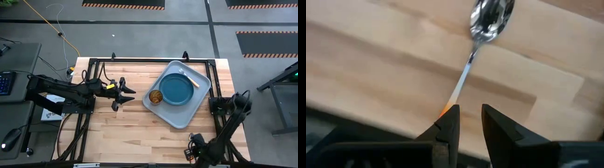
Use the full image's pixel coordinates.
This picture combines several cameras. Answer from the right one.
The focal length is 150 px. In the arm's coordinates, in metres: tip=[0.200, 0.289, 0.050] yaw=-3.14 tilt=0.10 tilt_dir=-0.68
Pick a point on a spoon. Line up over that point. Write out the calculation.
Spoon: at (485, 25)
Going straight down, the gripper lands at: (471, 84)
Offset right in the picture ~ 0.011 m
Offset up in the picture ~ 0.062 m
Picture right, in the arm's axes = (cos(yaw), sin(yaw)) = (cos(-3.14), sin(-3.14)) = (-1.000, -0.002)
Picture up, in the arm's axes = (-sin(yaw), cos(yaw)) = (0.002, -1.000)
Move = offset right * picture right + offset up * picture up = 0.011 * (-1.000, -0.002) + 0.062 * (0.002, -1.000) = (-0.011, -0.062) m
New position = tip + move = (0.200, 0.289) + (-0.011, -0.062) = (0.189, 0.227) m
Distance to move = sqrt((-0.011)**2 + (-0.062)**2) = 0.063 m
Lined up before moving (within 0.02 m)? 0.063 >= 0.02, so no
